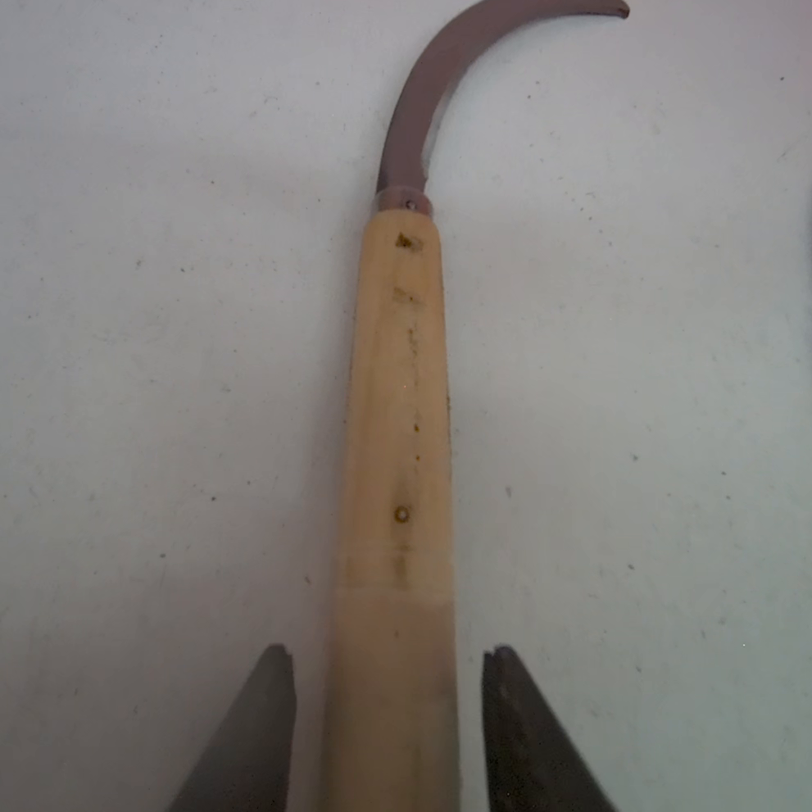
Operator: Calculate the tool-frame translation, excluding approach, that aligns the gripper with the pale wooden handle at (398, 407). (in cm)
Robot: right by 0.3 cm; up by 3.0 cm
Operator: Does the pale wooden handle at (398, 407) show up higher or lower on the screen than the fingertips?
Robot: higher
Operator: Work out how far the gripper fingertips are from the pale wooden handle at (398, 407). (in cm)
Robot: roughly 4.5 cm
